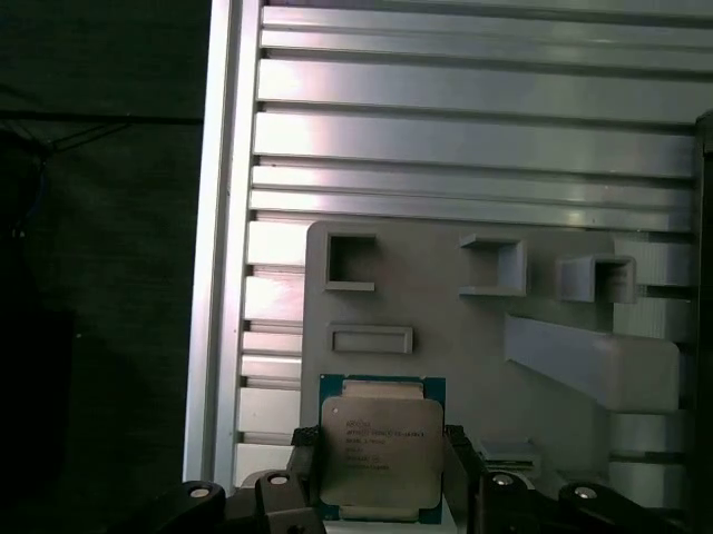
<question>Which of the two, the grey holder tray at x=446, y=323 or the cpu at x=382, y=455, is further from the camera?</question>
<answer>the grey holder tray</answer>
